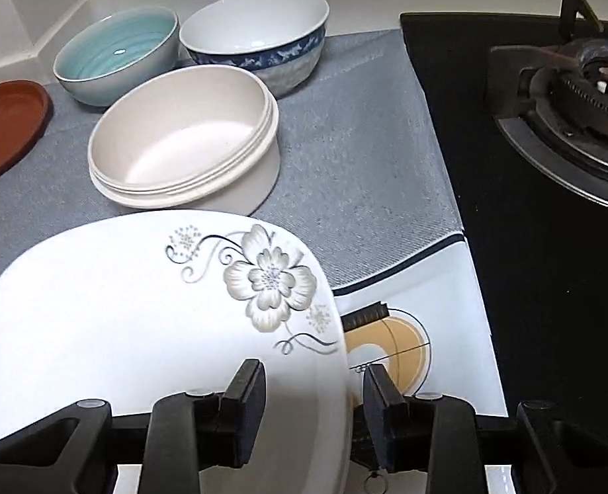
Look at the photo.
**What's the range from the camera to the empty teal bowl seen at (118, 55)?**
43.2 centimeters

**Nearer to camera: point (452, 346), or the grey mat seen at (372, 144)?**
point (452, 346)

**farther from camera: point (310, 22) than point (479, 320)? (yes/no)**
yes

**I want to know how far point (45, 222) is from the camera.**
32.8 centimeters

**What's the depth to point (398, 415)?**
9.7 centimeters

